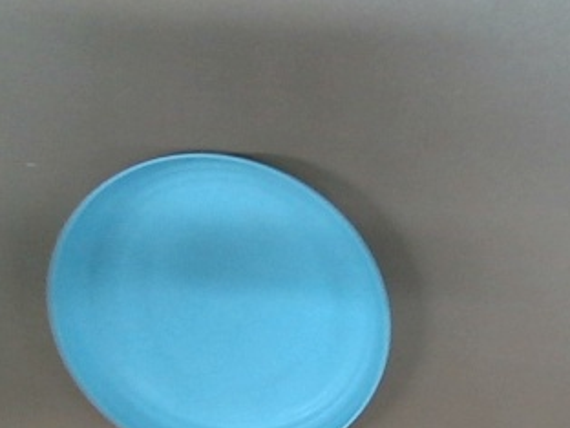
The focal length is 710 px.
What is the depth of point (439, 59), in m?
0.364
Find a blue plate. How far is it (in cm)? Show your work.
Location: (221, 308)
Opposite edges: (62, 232), (374, 388)
Apparent span = √((374 - 62)² + (388 - 232)²) = 349 px
Physical span ≈ 20.5 cm
Distance from the camera = focal length × physical span / apparent span = 710 × 20.5 / 349 = 41.7 cm
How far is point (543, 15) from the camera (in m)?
0.350
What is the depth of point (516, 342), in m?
0.426
